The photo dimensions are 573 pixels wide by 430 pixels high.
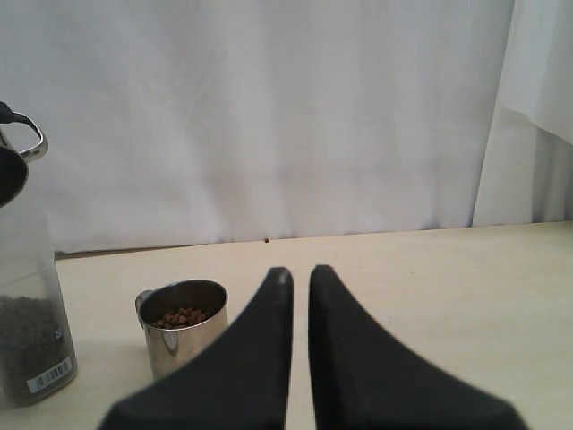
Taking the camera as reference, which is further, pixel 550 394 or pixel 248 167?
pixel 248 167

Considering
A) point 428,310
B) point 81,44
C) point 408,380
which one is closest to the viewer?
point 408,380

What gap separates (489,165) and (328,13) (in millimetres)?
354

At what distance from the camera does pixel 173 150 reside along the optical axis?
66.6cm

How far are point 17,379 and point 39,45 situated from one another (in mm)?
432

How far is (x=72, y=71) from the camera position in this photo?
2.026 ft

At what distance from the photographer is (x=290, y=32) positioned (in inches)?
24.51

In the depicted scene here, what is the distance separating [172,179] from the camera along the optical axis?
681mm

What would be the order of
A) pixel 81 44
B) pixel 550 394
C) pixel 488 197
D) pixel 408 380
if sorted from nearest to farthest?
pixel 408 380, pixel 550 394, pixel 81 44, pixel 488 197

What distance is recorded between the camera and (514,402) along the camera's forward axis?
0.390 metres

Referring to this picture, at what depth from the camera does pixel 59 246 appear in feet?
2.290

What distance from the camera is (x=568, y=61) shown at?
0.660 meters

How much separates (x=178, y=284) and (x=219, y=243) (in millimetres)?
268

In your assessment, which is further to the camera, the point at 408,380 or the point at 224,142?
the point at 224,142

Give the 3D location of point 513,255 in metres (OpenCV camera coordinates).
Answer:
(0.330, 0.084, 0.645)

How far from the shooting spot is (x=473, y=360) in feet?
1.453

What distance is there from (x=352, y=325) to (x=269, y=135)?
0.601 m

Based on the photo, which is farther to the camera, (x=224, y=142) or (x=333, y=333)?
(x=224, y=142)

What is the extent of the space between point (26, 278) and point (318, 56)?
460 mm

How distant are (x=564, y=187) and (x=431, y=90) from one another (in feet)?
0.974

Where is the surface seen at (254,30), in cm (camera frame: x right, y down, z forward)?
(-4.3, -23.4, 61.8)

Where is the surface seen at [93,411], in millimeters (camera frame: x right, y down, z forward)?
(-173, 193, 402)

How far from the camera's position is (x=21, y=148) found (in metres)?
0.646
